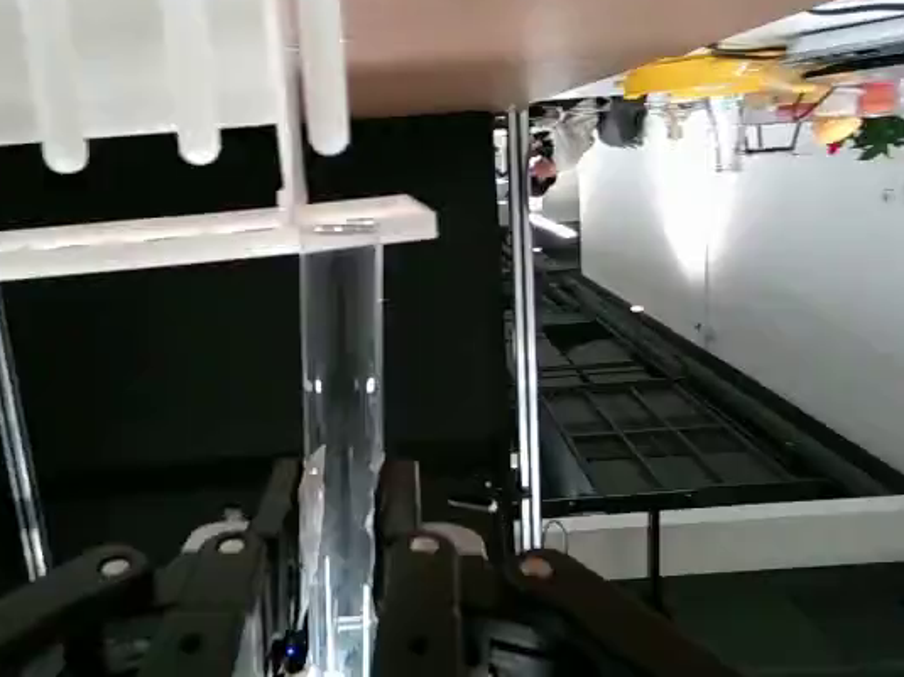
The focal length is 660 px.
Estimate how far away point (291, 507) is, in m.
0.131
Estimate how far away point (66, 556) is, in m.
1.502
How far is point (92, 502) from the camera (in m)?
1.486
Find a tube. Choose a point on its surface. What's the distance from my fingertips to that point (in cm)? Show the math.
Where the fingertips would meet: at (348, 493), depth ≈ 15.6 cm
Tube: at (340, 279), depth ≈ 13.7 cm
Forward = object depth - fingertip depth = 13.7 - 15.6 = -1.9 cm
Right of the fingertips ≈ -0.1 cm
Down from the fingertips ≈ -5.1 cm
Distance = sqrt(forward^2 + right^2 + down^2) = sqrt((-1.9)^2 + (-0.1)^2 + (-5.1)^2) = 5.4 cm
